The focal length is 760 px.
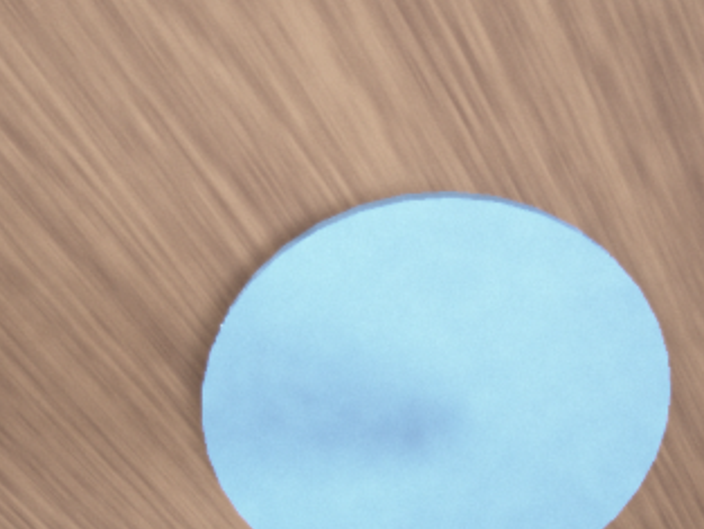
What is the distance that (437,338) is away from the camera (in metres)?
0.137

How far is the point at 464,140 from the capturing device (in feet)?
0.418

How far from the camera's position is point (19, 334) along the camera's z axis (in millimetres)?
141

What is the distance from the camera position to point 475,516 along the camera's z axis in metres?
0.152

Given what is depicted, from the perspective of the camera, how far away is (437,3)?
0.120m

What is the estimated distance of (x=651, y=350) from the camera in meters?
0.137

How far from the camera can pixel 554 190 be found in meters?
0.131

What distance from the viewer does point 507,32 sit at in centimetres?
12.1
